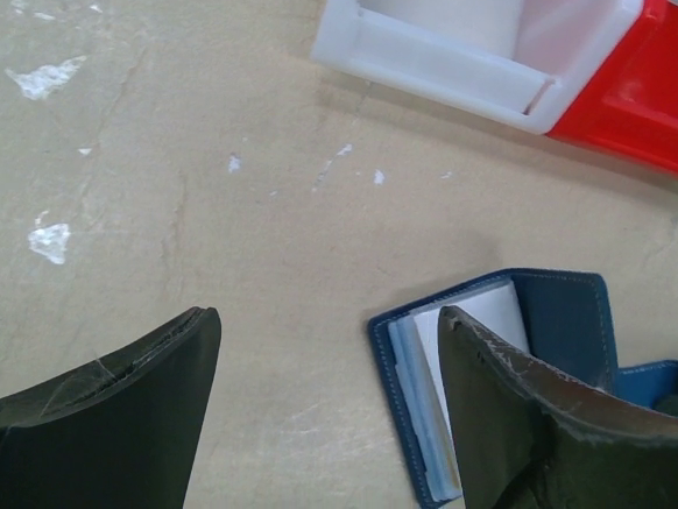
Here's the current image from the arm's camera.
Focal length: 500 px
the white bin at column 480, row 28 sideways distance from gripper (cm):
right by 7.6
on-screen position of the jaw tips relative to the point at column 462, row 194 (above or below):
below
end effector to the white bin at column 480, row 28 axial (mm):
178
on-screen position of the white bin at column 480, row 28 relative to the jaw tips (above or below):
above
